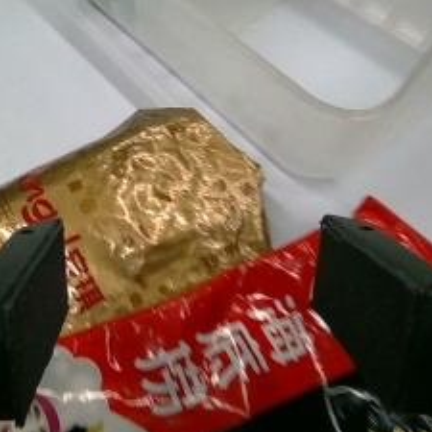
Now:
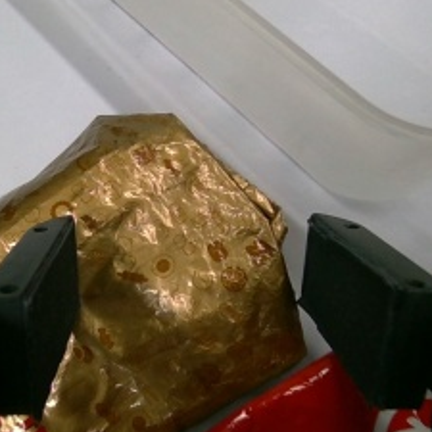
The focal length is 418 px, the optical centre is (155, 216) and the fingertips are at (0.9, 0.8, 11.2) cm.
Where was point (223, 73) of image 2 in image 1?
[223, 94]
